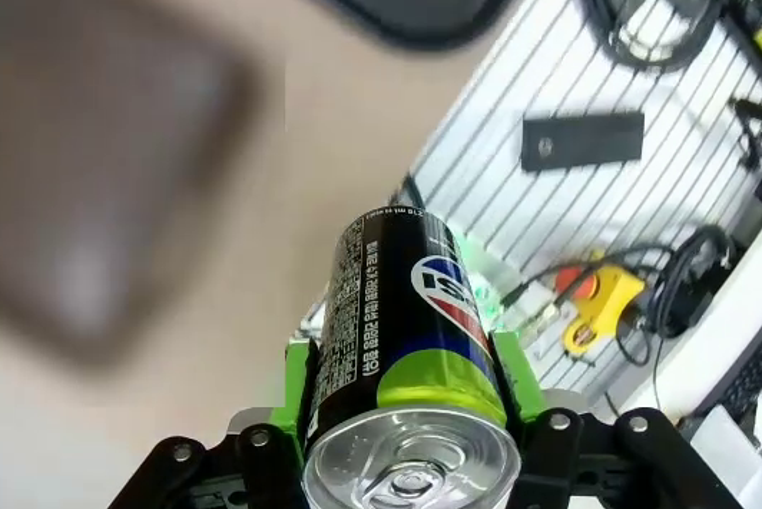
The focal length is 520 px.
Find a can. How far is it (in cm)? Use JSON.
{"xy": [411, 452], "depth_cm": 10.2}
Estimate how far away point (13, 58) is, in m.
0.276
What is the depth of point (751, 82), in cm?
56.3
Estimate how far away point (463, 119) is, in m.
0.512
